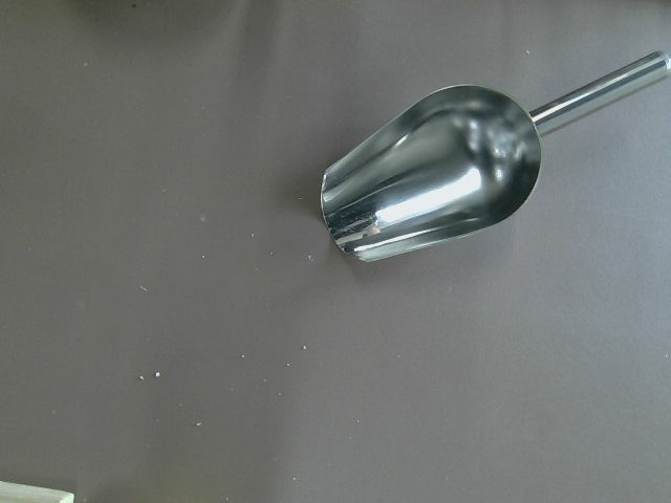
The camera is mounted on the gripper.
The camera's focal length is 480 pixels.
So how far away from us is the point at (x=396, y=472) in this picture? (Unit: centimetres) Answer in JSON. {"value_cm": 32.5}
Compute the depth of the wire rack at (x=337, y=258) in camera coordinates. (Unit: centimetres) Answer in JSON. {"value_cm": null}
Determine whether the point at (x=577, y=79) is positioned at a distance of less than 17 centimeters from the camera. Answer in JSON. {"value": false}
